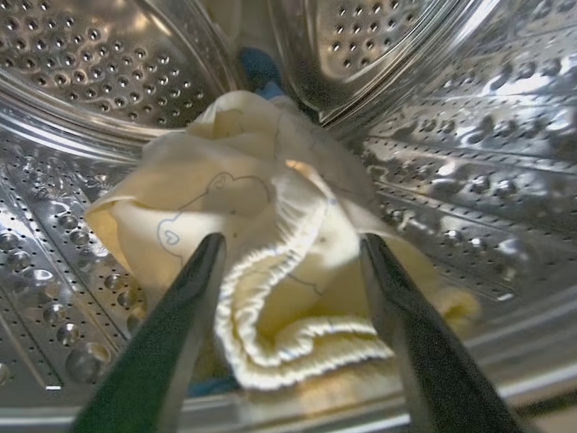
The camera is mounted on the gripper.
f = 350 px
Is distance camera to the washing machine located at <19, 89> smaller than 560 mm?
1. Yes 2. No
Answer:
1. Yes
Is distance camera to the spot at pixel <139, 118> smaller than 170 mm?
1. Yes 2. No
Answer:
2. No
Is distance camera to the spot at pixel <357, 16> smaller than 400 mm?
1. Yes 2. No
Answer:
1. Yes
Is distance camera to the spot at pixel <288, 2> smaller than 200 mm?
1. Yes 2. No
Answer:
2. No
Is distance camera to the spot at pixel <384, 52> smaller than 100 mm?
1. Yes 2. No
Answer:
2. No
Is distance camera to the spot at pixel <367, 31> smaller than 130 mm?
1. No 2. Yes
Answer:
1. No
